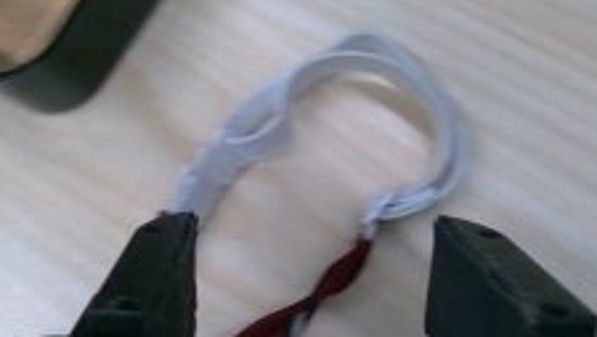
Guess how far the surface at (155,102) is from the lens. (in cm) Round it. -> 16 cm
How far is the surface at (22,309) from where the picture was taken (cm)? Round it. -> 15 cm
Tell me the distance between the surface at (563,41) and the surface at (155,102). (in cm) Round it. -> 11 cm
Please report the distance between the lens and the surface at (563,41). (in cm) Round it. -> 16 cm
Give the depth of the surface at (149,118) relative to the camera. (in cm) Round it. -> 16 cm
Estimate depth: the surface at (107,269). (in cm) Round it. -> 15 cm
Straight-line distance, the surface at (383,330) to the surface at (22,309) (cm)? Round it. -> 10 cm
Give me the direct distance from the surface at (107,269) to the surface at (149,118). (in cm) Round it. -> 4 cm
